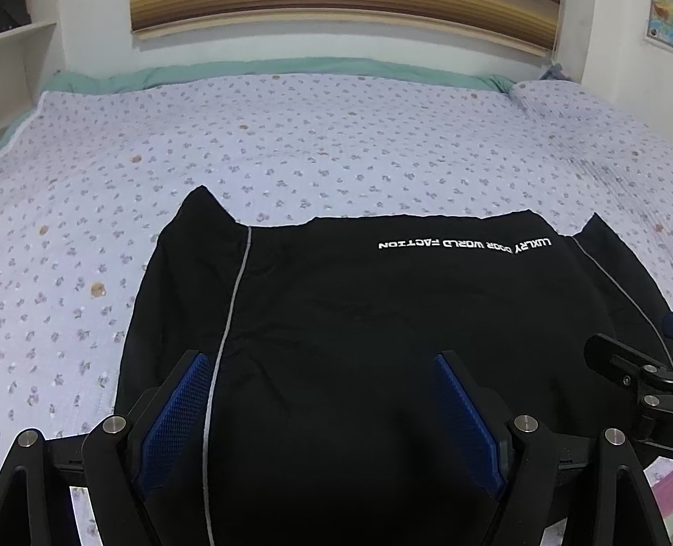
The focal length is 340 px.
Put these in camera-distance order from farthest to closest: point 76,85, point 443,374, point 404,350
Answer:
1. point 76,85
2. point 404,350
3. point 443,374

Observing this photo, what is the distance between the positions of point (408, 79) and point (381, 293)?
32.37 inches

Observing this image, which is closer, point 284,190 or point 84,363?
point 84,363

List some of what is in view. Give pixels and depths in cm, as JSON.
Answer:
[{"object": "black garment", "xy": [358, 325], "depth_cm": 23.0}, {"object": "lilac flowered quilt", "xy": [276, 134], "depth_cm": 59.7}]

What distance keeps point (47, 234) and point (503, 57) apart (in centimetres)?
127.4

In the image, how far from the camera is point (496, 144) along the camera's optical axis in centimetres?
64.4

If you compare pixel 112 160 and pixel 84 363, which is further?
pixel 112 160

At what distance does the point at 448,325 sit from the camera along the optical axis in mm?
226

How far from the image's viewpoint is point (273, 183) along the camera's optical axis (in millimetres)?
483

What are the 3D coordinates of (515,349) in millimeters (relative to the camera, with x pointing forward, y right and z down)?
(210, 126, 55)

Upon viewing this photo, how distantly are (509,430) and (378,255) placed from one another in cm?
21.5

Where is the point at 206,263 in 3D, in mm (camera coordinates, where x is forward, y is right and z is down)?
(266, -108, -7)

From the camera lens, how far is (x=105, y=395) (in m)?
0.238

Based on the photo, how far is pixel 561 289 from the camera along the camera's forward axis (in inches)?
9.73

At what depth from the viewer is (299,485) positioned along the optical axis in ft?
0.473

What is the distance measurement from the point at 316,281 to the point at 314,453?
137mm

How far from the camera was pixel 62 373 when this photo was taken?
24.3cm

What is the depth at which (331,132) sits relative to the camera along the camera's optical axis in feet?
2.018
